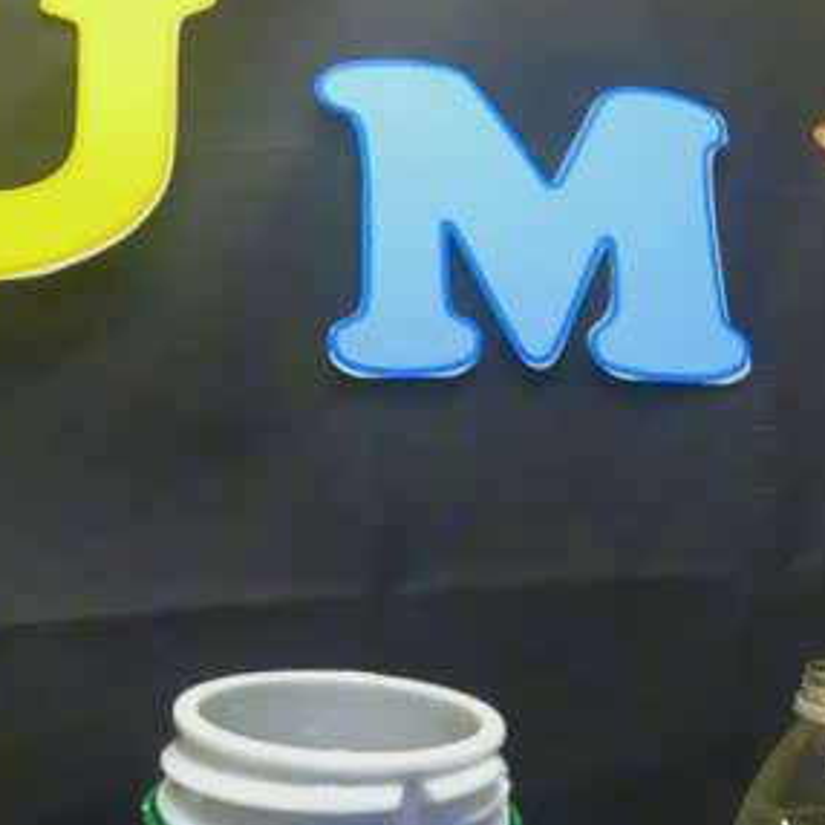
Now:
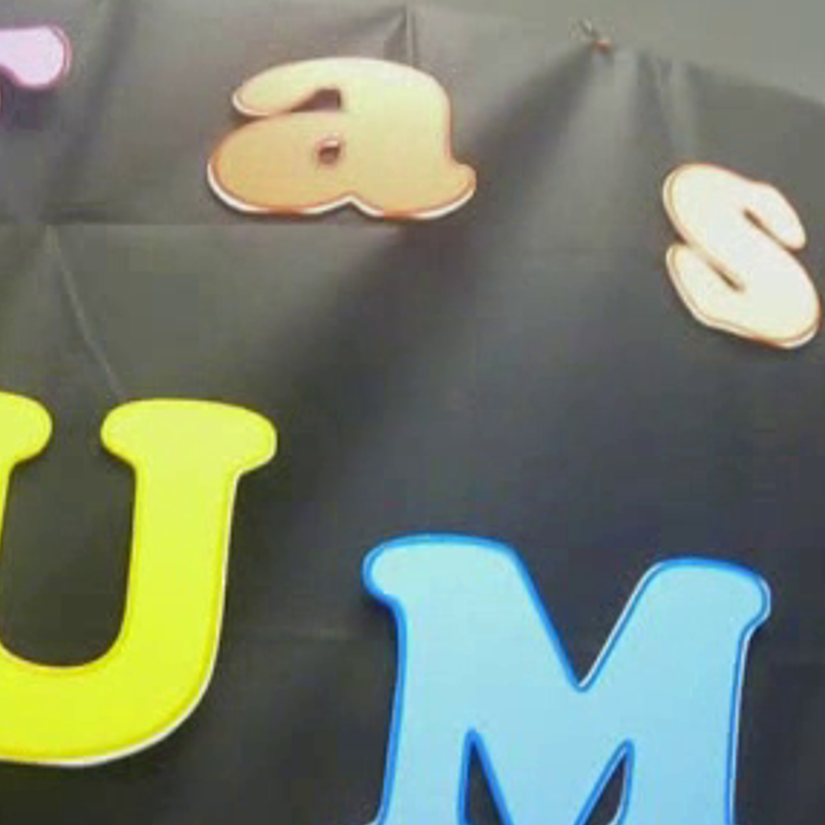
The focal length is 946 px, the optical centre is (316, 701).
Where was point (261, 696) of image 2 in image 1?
[222, 215]
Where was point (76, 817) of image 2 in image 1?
[37, 353]
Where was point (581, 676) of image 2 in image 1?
[550, 176]
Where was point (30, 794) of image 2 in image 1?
out of view
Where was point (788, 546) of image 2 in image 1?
[738, 94]
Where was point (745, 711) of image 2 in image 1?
[722, 221]
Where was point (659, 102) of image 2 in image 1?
out of view
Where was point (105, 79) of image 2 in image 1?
out of view
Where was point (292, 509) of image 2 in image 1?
[237, 50]
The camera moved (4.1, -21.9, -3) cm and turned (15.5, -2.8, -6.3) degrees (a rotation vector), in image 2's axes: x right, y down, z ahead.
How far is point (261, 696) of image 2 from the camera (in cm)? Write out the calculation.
In image 1: (222, 215)
Lens distortion: too large to triangulate
Depth by eye ≈ 67.5 cm
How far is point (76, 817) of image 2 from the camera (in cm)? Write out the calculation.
In image 1: (37, 353)
Lens distortion: too large to triangulate
Depth by eye ≈ 65.3 cm
